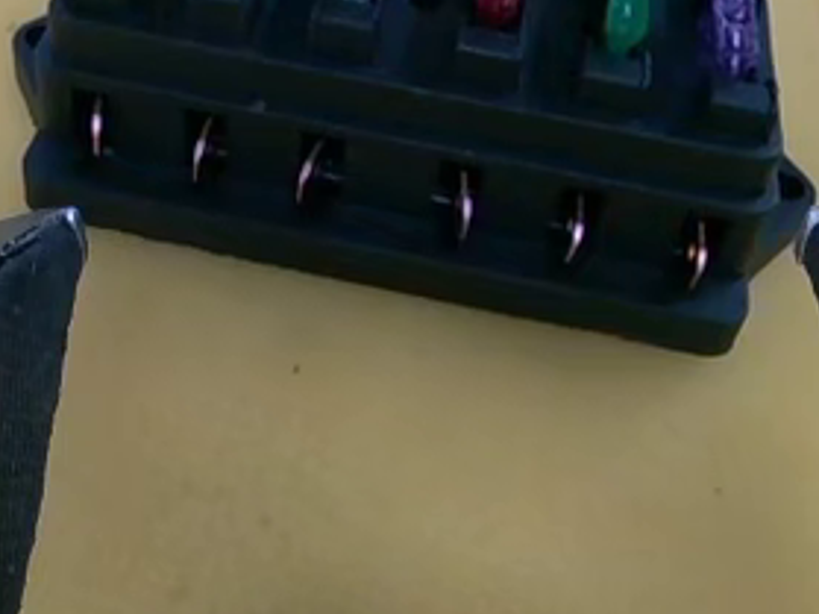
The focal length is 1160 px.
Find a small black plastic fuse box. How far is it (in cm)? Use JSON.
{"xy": [394, 142], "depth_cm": 14.7}
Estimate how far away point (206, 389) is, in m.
0.146
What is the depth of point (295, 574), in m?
0.130
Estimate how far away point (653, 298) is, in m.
0.149
